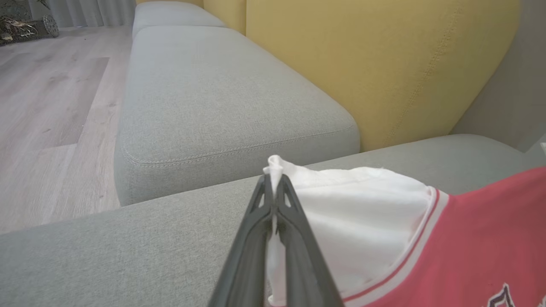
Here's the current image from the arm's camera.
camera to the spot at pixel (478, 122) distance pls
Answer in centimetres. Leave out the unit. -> 58.8
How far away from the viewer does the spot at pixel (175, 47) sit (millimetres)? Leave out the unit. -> 744
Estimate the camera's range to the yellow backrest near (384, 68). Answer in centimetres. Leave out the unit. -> 49.2
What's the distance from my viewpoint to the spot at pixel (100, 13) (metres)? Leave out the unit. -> 2.383
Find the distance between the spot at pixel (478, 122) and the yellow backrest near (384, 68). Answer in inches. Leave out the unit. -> 14.6
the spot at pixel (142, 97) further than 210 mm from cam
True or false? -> True.
